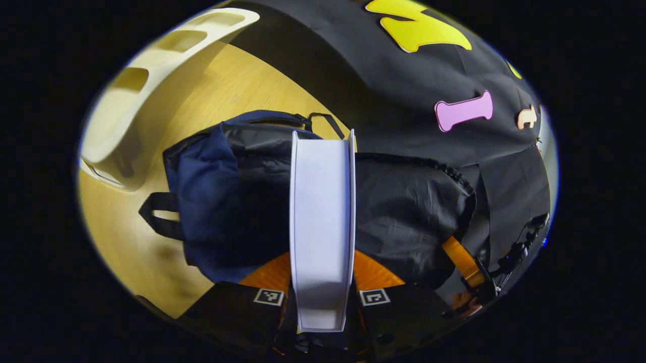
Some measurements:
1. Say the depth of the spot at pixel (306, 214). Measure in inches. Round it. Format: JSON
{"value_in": 4}
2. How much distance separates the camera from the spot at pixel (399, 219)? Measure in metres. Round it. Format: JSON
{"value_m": 0.19}
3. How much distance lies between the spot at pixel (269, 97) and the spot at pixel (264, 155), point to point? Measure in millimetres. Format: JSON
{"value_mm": 208}
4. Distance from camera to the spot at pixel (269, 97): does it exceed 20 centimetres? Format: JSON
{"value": true}
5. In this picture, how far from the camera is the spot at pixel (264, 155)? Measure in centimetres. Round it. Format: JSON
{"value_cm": 22}
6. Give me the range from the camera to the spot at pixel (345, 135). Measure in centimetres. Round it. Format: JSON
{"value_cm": 57}
